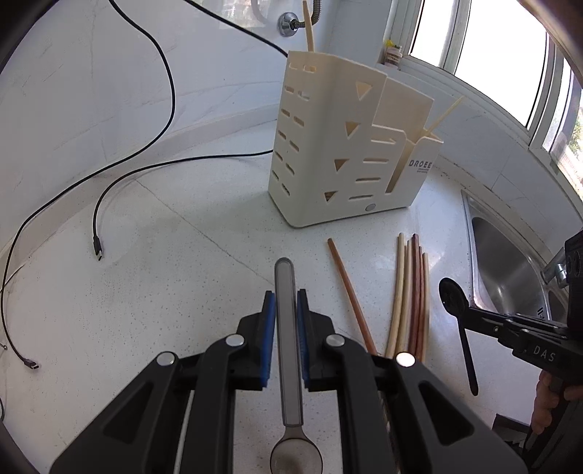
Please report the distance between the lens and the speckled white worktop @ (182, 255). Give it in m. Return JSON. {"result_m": 0.196}
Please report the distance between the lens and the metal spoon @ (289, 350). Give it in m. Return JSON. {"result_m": 0.093}
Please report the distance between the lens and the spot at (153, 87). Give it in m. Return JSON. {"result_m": 0.214}
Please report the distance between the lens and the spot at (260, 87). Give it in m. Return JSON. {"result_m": 0.388}
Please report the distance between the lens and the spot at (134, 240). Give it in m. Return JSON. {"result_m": 0.196}
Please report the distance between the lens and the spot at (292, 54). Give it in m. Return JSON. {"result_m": 0.145}
